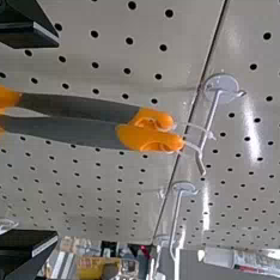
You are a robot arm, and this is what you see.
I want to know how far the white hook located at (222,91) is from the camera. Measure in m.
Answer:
The white hook located at (222,91) sits about 0.238 meters away.
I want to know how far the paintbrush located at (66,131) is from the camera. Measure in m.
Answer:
The paintbrush located at (66,131) sits about 0.172 meters away.
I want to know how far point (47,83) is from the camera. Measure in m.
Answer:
Point (47,83) sits about 0.267 meters away.
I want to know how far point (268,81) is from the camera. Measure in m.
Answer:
Point (268,81) sits about 0.228 meters away.
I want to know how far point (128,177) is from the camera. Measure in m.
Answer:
Point (128,177) sits about 0.362 meters away.
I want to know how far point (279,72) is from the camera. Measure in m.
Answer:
Point (279,72) sits about 0.219 meters away.
